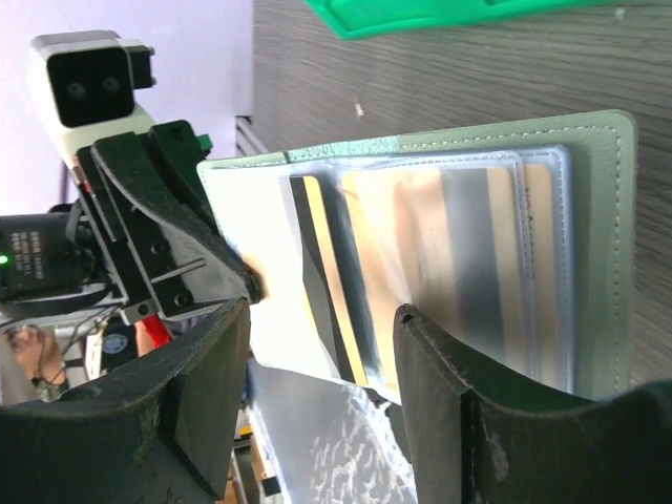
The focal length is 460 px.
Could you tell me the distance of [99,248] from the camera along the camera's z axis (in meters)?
0.30

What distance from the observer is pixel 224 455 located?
0.11 meters

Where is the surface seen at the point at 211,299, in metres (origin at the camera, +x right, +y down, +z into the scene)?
(-0.061, 0.023, 0.220)

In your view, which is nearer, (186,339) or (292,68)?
(186,339)

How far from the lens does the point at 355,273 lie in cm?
15.5

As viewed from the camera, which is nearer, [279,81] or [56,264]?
[56,264]

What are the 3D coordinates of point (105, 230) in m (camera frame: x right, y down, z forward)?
(-0.124, -0.012, 0.242)

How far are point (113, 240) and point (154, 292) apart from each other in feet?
0.12

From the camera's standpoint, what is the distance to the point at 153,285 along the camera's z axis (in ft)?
0.77

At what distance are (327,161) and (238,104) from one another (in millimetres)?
604

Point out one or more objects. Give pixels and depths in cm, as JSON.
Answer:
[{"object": "card holder", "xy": [614, 252], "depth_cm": 10.0}]

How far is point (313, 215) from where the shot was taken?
158 millimetres

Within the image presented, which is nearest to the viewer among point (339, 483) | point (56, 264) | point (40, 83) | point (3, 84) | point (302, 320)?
point (302, 320)

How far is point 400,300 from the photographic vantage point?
0.481 ft

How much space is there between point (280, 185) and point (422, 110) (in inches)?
5.21

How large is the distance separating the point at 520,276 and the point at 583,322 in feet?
0.06

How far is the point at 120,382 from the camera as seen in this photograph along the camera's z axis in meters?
0.08

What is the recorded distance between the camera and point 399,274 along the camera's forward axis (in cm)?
14.2
